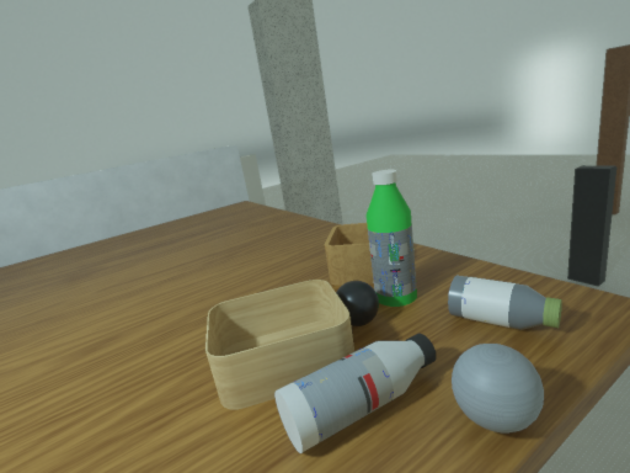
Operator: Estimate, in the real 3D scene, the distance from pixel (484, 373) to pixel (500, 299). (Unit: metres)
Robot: 0.148 meters
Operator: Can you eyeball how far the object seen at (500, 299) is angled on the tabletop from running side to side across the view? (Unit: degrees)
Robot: 38°
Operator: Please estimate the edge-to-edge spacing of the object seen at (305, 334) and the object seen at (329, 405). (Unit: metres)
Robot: 0.017 meters
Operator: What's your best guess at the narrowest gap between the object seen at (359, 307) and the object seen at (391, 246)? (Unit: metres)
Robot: 0.024 meters
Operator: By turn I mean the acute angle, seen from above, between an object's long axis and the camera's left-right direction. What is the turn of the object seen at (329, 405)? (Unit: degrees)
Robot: 28°
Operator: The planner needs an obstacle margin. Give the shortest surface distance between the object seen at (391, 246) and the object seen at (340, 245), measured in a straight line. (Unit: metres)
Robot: 0.022 meters
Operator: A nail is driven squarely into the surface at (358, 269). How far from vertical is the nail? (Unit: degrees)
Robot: 90°
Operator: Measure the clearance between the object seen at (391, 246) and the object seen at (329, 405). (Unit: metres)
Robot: 0.114 meters
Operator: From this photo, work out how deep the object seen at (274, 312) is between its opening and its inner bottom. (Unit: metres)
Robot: 0.059 meters
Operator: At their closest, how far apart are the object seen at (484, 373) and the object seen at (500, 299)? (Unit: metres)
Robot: 0.088 meters
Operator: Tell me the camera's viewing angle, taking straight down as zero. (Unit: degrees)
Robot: 72°
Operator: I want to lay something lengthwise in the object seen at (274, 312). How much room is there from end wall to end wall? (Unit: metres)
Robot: 0.144 meters
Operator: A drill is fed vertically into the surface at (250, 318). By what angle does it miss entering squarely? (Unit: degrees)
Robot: 90°
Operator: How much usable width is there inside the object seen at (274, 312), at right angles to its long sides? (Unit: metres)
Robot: 0.114 meters
